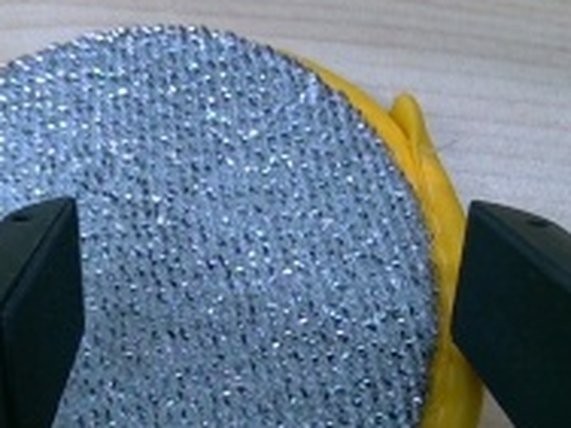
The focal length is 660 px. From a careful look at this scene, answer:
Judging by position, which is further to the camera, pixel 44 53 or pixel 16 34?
pixel 16 34

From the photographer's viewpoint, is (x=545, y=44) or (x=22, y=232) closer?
(x=22, y=232)

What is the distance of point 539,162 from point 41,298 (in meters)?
0.11

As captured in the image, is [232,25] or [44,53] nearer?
[44,53]

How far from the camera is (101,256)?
11.1 centimetres

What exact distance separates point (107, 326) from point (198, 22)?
0.261 ft

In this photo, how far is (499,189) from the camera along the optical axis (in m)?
0.14

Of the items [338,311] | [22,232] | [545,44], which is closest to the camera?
[22,232]

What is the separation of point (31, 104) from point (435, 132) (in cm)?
8.3

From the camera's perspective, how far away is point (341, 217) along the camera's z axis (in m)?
0.11

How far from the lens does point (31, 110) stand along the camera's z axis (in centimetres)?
11.8

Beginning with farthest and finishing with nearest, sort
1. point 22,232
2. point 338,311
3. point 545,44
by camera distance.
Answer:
point 545,44 → point 338,311 → point 22,232

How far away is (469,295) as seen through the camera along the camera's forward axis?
10.1 cm

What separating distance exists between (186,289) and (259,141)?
2.8 centimetres

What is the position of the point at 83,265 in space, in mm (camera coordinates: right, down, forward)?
(-35, 9, 110)

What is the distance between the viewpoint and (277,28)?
0.15 metres

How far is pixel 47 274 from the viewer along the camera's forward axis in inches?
3.03

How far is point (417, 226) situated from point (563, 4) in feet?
0.24

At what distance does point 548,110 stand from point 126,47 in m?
0.09

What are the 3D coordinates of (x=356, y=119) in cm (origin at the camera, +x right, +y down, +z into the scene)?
(1.2, -1.6, 11.6)

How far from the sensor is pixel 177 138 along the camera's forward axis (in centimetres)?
11.5

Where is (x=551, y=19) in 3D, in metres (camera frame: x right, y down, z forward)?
(0.057, -0.042, 0.151)

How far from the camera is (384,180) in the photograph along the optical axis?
113 mm
